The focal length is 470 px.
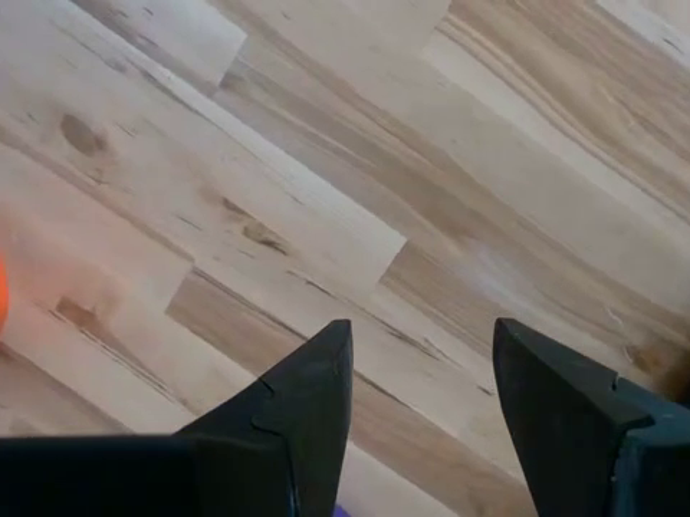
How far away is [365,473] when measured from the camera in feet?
1.018

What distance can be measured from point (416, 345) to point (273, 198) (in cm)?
12.6

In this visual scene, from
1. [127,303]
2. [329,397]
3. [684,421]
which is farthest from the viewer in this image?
[127,303]

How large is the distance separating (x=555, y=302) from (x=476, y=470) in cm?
12.2

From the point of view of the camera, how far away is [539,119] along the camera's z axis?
254 mm

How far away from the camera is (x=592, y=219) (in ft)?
0.848

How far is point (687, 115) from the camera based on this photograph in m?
0.240

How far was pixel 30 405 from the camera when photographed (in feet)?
1.131

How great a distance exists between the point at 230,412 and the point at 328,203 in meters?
0.226

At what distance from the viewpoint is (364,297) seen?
0.952ft

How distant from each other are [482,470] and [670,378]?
0.130m

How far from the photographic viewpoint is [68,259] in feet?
1.049

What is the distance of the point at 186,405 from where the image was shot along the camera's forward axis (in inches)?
12.76

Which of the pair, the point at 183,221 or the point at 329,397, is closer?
the point at 329,397

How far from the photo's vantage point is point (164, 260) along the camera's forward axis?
308mm

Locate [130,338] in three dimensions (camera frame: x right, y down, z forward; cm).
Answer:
(-14.2, 5.3, 32.2)

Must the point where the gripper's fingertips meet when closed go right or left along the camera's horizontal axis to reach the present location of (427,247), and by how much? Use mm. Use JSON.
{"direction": "right", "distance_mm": 30}

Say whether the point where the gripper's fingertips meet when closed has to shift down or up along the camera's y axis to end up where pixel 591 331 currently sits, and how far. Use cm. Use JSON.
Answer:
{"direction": "down", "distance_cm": 2.5}

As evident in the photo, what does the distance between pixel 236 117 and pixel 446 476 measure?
0.263 metres

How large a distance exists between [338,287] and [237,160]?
0.099m

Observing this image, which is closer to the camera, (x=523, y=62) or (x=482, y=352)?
(x=523, y=62)

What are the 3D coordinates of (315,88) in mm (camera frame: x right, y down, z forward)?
(-17, -99, 273)

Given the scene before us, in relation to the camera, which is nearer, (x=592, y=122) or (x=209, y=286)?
(x=592, y=122)

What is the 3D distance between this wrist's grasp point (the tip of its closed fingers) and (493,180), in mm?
182

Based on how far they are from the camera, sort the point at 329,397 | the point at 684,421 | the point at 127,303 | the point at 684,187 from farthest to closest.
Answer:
the point at 127,303, the point at 684,187, the point at 329,397, the point at 684,421

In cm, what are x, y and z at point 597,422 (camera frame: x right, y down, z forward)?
(3.5, 2.3, 6.1)

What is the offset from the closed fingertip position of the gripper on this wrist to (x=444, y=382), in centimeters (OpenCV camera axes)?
(4.3, 6.0, 18.3)
